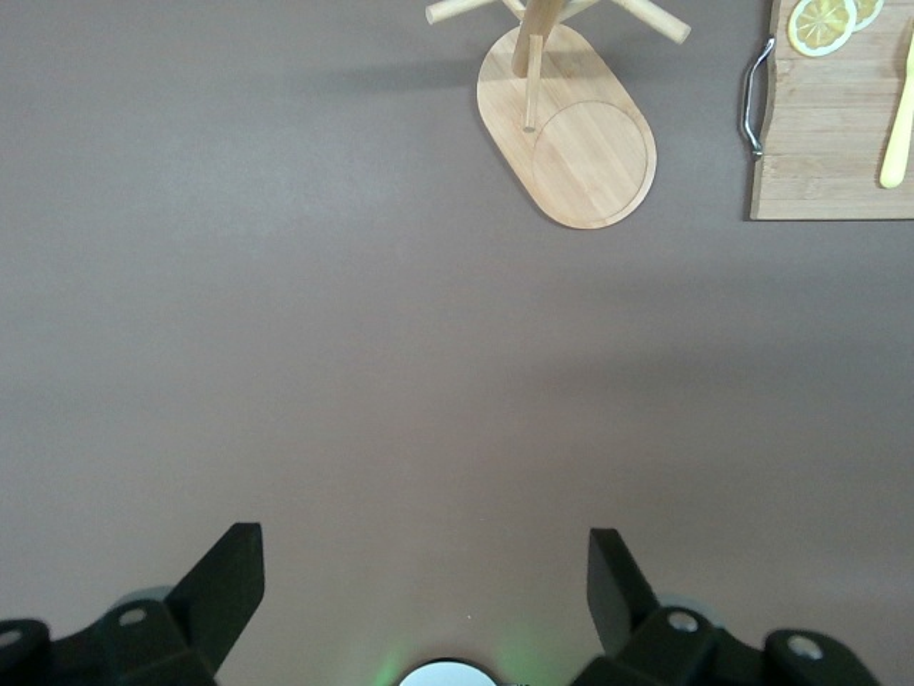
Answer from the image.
If the gripper moves 27 inches in the direction it points, is it still short of the wooden dowel at 534,67, or not? (yes/no)
Answer: No
Before grasping the wooden dowel at 534,67, should you move the gripper right? (yes/no)
Answer: Yes
On the wrist camera, does the arm need to shift up or down to be pointed dead at the wooden dowel at 534,67?
Answer: Up
